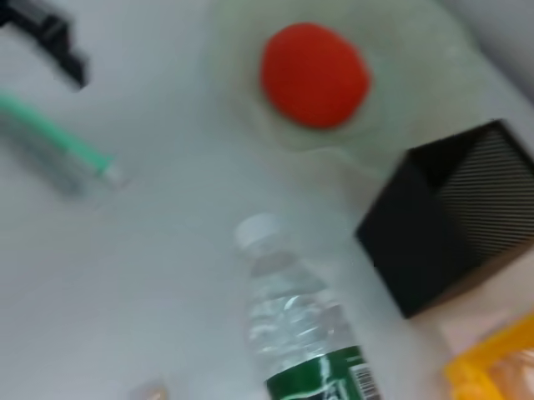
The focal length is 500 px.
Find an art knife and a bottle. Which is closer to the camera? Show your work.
Art knife: at (58, 142), depth ≈ 36.7 cm
Bottle: at (300, 334), depth ≈ 32.7 cm
Depths: 32.7 < 36.7
Answer: bottle
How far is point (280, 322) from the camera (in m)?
0.328
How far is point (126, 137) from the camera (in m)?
0.381
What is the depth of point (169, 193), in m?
0.362
